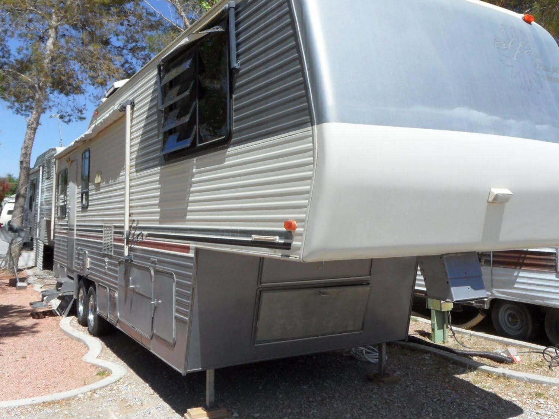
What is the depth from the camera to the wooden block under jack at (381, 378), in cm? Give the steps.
Opposite edges: (367, 378), (400, 378)
Physical span parallel to the image plane: about 31.3 cm
Apparent span = 400 - 367 = 33 px
Focal length: about 560 px
Distance from the camera = focal length * physical span / apparent span = 560 * 31.3 / 33 = 531.2 cm
